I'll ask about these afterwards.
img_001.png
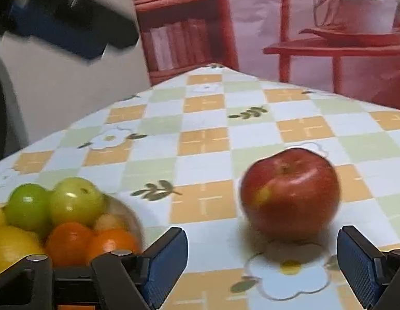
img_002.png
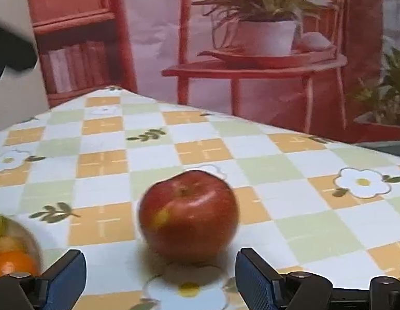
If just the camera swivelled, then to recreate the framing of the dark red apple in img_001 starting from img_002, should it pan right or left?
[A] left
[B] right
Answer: [A] left
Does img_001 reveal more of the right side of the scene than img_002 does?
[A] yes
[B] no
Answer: [B] no
